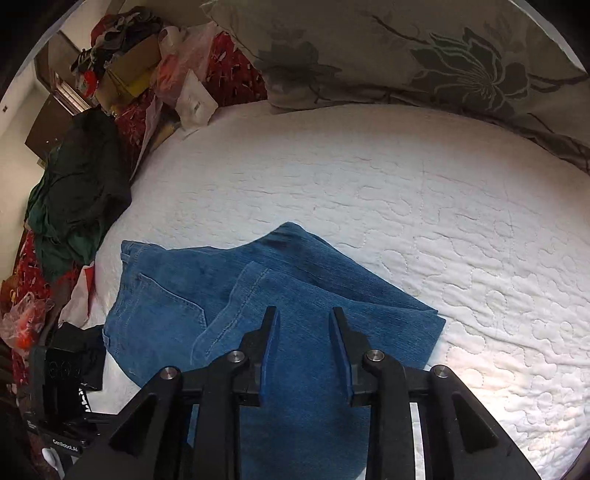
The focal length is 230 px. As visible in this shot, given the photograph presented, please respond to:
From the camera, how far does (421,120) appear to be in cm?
22.5

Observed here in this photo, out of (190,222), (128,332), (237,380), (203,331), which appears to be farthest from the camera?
(190,222)

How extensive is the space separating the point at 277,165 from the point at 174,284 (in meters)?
0.19

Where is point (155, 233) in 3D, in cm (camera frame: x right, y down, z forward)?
(-24.5, -3.4, 32.8)

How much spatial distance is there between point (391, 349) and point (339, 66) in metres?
0.34

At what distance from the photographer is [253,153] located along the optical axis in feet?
1.01

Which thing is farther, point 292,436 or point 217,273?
point 217,273

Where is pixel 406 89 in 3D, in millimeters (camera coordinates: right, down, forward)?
(147, -228, 230)

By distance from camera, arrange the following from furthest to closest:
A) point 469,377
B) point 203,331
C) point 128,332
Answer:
point 128,332 > point 203,331 > point 469,377

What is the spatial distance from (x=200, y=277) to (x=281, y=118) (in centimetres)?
28.7

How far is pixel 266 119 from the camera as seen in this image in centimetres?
35.2

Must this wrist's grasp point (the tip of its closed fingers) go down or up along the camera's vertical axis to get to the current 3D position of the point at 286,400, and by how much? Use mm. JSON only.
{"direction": "down", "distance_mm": 61}

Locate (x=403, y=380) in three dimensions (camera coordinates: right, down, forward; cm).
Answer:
(3.4, 4.1, 6.1)

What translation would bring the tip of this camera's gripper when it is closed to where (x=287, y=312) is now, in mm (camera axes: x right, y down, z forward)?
(-10, 5, 28)

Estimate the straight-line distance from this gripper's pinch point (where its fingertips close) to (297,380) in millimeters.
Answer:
48

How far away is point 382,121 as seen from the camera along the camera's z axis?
0.25 metres

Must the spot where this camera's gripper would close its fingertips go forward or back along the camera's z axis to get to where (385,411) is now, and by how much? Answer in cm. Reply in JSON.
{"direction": "back", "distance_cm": 8.0}

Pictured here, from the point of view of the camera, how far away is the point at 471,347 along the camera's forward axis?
12.3cm

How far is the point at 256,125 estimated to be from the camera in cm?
35.2

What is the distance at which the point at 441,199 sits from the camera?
0.17 meters

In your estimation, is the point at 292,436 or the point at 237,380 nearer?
the point at 237,380

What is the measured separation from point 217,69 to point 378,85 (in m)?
0.41

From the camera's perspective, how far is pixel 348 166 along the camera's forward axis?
0.750 ft

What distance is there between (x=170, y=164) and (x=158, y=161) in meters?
0.11

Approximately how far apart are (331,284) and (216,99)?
59.8 cm

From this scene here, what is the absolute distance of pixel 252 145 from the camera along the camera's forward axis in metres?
0.32

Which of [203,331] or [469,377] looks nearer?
[469,377]
